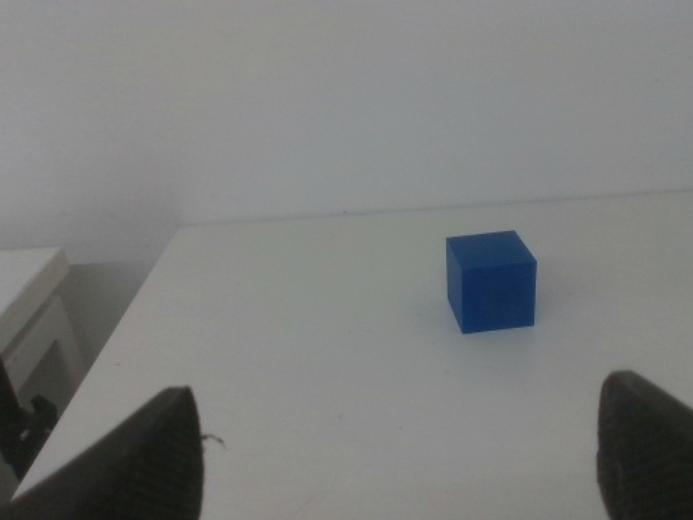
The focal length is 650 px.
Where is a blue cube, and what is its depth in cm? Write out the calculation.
Pixel: (493, 282)
Endpoints: (487, 233), (497, 330)
Apparent size = √((497 - 487)² + (330 - 233)²) = 98 px
Actual size ≈ 6.9 cm
Depth = focal length · actual size / apparent size = 650 · 6.9 / 98 = 45.8 cm
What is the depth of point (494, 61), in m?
0.588
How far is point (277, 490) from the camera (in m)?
0.336
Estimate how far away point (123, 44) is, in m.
0.581
